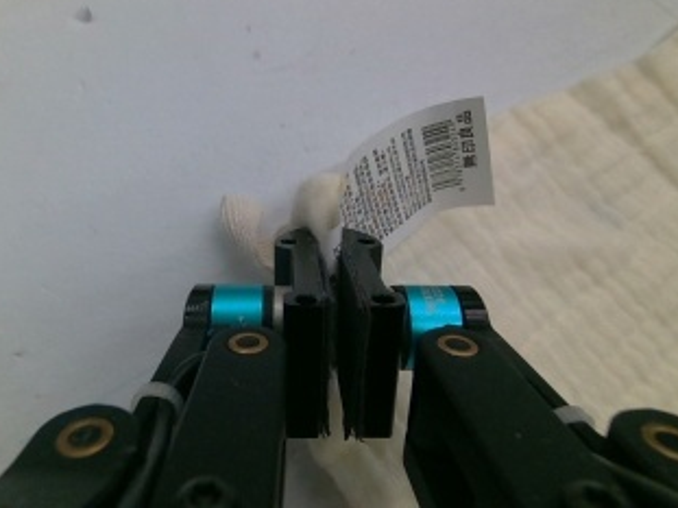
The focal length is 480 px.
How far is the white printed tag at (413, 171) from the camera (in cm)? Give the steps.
Actual span ~ 2.4 cm
Opposite edges: (392, 124), (432, 212)
Span in the image = sqrt((432 - 392)**2 + (212 - 124)**2) = 97 px
Depth = focal length * actual span / span in the image = 480 * 2.4 / 97 = 11.9 cm
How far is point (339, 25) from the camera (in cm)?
16.7
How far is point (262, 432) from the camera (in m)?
0.054
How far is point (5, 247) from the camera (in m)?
0.121
